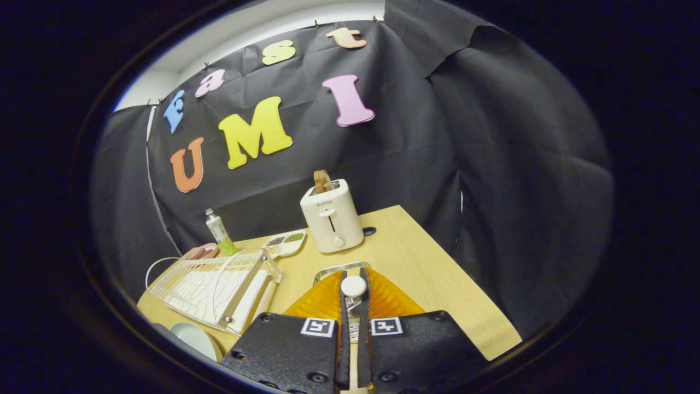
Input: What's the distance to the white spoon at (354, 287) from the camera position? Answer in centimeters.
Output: about 10.3 centimeters
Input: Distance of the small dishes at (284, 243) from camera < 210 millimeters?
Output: no
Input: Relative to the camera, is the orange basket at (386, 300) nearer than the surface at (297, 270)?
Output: yes
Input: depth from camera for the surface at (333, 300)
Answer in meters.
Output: about 0.092 meters
